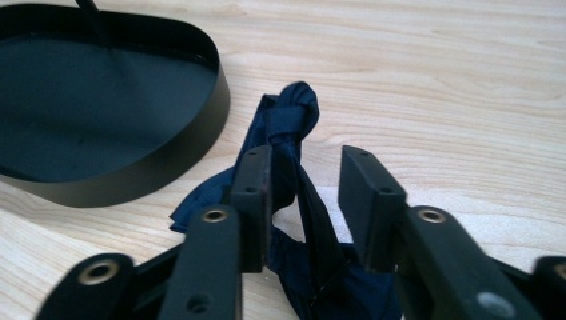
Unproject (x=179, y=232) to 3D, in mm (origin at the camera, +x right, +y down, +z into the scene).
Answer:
(-54, 38, 154)

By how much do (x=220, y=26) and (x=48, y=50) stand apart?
0.543 feet

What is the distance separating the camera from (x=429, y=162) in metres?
0.168

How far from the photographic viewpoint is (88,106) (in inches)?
8.72

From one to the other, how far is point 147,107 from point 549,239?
0.829ft

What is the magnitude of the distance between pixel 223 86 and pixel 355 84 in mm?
95

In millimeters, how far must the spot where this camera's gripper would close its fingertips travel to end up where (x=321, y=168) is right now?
61

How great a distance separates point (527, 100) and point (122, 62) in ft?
1.019

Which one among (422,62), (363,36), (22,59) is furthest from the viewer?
(22,59)

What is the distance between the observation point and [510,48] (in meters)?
0.221

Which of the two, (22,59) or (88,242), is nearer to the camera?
(88,242)

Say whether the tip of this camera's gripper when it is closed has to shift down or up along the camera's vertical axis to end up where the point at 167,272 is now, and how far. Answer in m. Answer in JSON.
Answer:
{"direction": "down", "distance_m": 0.018}

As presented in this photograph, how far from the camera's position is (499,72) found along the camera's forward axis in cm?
20.7

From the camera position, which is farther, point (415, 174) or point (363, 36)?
point (363, 36)

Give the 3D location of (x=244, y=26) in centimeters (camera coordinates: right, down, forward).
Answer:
(-3.4, -12.6, 27.0)

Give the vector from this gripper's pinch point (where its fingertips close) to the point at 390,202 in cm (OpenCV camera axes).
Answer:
(1.9, 0.3, -3.7)

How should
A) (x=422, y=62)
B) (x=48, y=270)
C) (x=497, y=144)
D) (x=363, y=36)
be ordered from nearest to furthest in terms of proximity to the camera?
(x=48, y=270) < (x=497, y=144) < (x=422, y=62) < (x=363, y=36)

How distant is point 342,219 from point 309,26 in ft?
0.621

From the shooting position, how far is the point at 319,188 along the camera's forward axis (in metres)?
0.164

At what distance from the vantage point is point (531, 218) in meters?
0.145

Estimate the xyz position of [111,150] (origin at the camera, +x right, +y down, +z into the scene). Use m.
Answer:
(-0.114, -0.007, 0.193)

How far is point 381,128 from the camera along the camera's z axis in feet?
0.608

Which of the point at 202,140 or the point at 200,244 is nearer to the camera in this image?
the point at 200,244

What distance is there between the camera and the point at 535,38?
226mm

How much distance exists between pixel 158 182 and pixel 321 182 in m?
0.094

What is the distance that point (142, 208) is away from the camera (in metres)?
0.166

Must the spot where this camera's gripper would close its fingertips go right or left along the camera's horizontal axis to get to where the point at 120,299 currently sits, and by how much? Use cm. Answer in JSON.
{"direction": "left", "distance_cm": 3.8}
